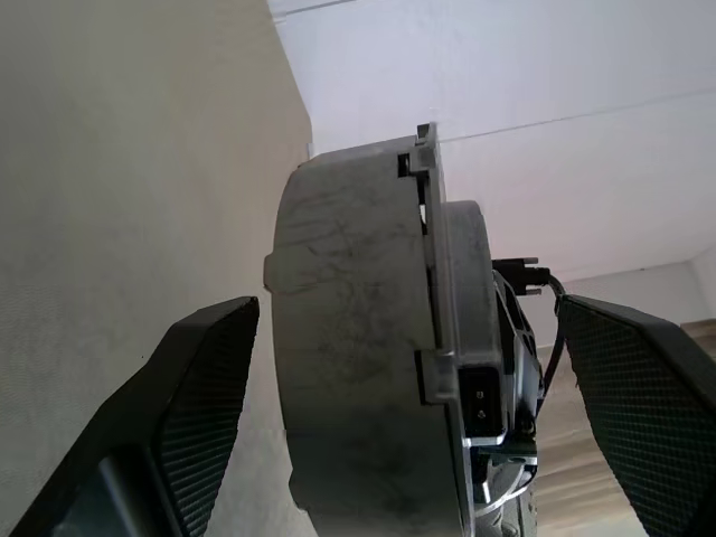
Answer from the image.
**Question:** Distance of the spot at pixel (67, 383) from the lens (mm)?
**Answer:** 145

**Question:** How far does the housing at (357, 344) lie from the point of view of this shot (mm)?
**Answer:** 81

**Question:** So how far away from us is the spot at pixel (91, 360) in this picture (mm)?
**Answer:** 157

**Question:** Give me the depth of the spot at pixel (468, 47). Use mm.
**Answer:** 563

